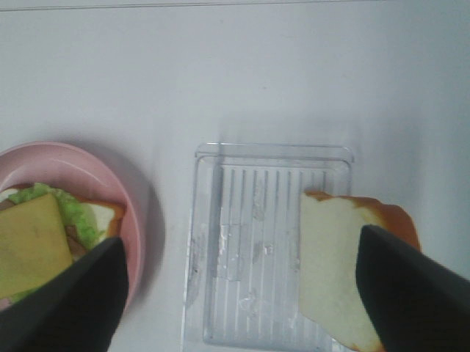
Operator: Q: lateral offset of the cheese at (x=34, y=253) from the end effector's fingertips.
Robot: 18.1cm to the left
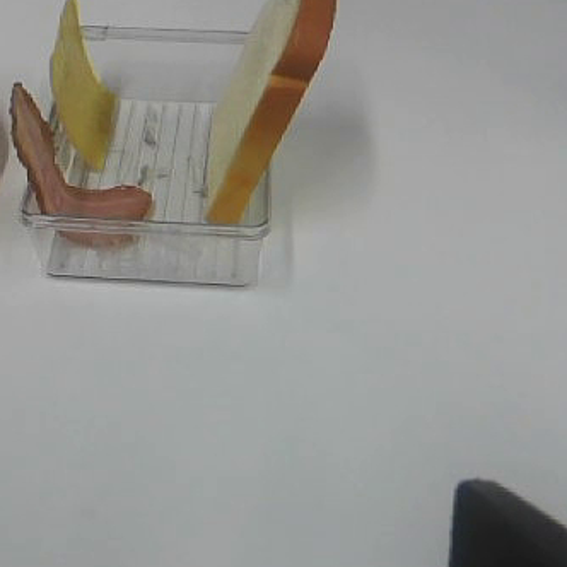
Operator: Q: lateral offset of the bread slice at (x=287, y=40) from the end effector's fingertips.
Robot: 6.2cm to the right
